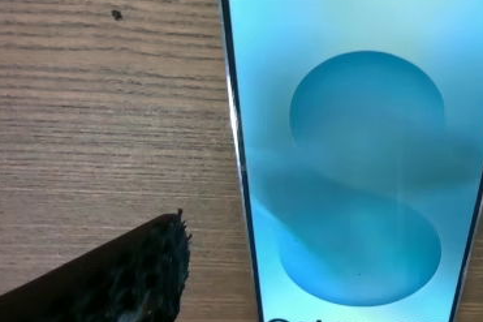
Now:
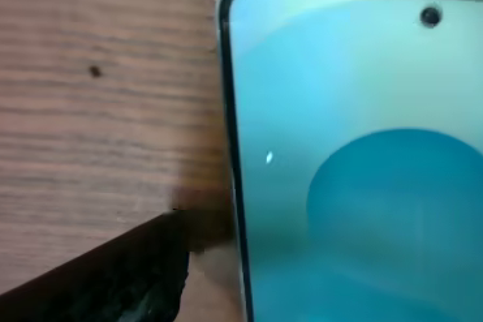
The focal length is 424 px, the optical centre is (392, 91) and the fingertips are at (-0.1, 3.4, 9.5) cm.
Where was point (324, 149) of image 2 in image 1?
[303, 69]
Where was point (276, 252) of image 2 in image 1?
[269, 157]
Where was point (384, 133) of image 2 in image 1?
[347, 55]
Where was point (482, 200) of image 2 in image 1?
[424, 108]
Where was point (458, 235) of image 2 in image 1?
[408, 137]
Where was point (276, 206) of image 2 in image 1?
[267, 119]
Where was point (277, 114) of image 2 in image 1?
[266, 43]
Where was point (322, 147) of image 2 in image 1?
[301, 69]
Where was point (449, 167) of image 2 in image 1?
[397, 82]
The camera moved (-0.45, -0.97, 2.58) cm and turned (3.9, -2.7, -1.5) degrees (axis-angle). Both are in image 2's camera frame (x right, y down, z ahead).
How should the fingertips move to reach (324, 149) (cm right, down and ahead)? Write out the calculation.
Same point in image 1: (303, 69)
Lens distortion: small
With the camera's turn undone = (303, 69) rotated by (-3.9, 2.7, 1.5) degrees = (324, 96)
Shift in y = 96 − 149 = -53 px
Pixels from centre = 96 − 91 = 5 px
Depth = (focal length × move down − pixels from centre × move ahead) ÷ shift = (424 × (-0.97) − 5 × 2.58) ÷ (-53) = (-411.28 − 12.9) ÷ (-53) = -424.18 ÷ (-53) = 8.0 cm
Right of the camera = (x − centre x) × depth ÷ focal length = (324 − 392) × 8.0 ÷ 424 = -1.3 cm
Down from the camera = (y − centre y) × depth ÷ focal length = (149 − 91) × 8.0 ÷ 424 = 1.1 cm
From the fingertips = (right, down, depth) − fingertips = (-1.3, 1.1, 8.0) − (-0.1, 3.4, 9.5) = (-1.2, -2.3, -1.5) cm
If I closed now, would that point be between the fingertips? no
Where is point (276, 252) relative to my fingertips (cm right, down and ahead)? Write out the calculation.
Same point in image 1: (269, 157)
Lens distortion: small
With the camera's turn undone = (269, 157) rotated by (-3.9, 2.7, 1.5) degrees = (287, 183)
Shift in y = 183 − 252 = -69 px
Pixels from centre = 183 − 91 = 92 px
Depth = (focal length × move down − pixels from centre × move ahead) ÷ shift = (424 × (-0.97) − 92 × 2.58) ÷ (-69) = (-411.28 − 237.36) ÷ (-69) = -648.64 ÷ (-69) = 9.4 cm
Right of the camera = (x − centre x) × depth ÷ focal length = (276 − 392) × 9.4 ÷ 424 = -2.6 cm
Down from the camera = (y − centre y) × depth ÷ focal length = (252 − 91) × 9.4 ÷ 424 = 3.6 cm
From the fingertips = (right, down, depth) − fingertips = (-2.6, 3.6, 9.4) − (-0.1, 3.4, 9.5) = (-2.5, 0.2, -0.1) cm
If I closed now, would that point be between the fingertips? maybe
